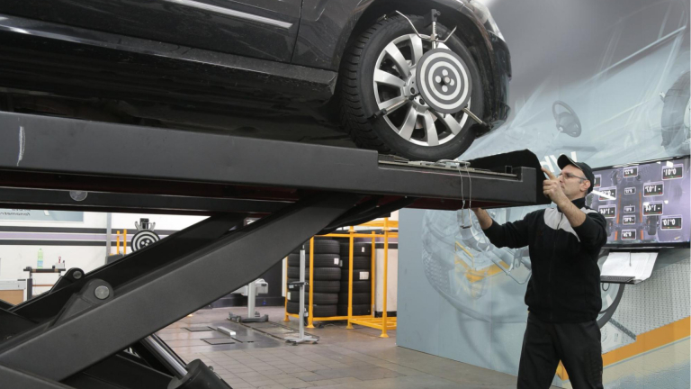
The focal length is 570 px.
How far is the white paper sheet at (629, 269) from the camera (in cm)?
389.3
